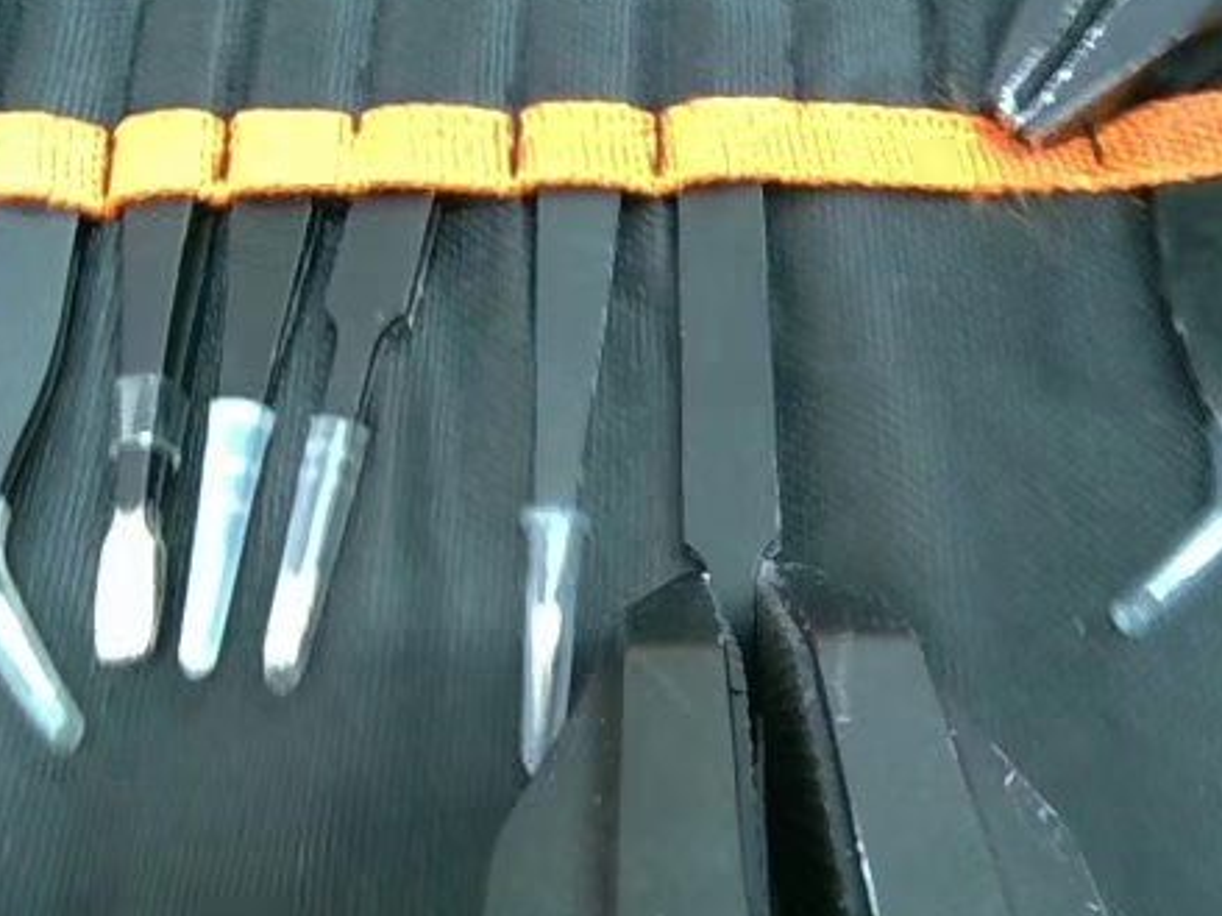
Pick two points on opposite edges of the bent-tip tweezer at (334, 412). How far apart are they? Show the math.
True size ≈ 4.9 cm
Edge pixels: (264, 644), (400, 196)
Size in pixels = √((400 - 264)² + (644 - 196)²) = 468 px
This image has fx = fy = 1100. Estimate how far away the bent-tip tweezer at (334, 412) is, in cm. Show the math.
Depth = focal length · true size / size in pixels = 1100 · 4.9 / 468 = 11.5 cm
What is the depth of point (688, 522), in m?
0.11
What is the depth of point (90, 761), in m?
0.10
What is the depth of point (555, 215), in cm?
11.7
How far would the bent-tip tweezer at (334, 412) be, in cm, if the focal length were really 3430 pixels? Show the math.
Depth = focal length · true size / size in pixels = 3430 · 4.9 / 468 = 35.9 cm
